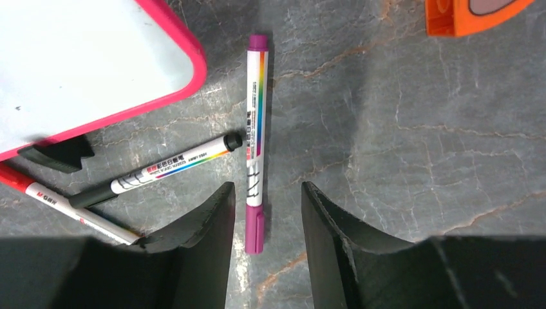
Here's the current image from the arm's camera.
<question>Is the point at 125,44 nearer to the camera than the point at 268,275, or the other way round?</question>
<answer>Between the point at 125,44 and the point at 268,275, the nearer to the camera turns out to be the point at 125,44.</answer>
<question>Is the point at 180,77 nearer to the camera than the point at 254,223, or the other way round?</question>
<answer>Between the point at 180,77 and the point at 254,223, the nearer to the camera turns out to be the point at 180,77.</answer>
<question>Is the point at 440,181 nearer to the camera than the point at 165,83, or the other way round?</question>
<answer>Between the point at 440,181 and the point at 165,83, the nearer to the camera turns out to be the point at 165,83.</answer>
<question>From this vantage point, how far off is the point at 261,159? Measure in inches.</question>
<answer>Along the camera's viewing axis, the point at 261,159 is 6.5 inches out.</answer>
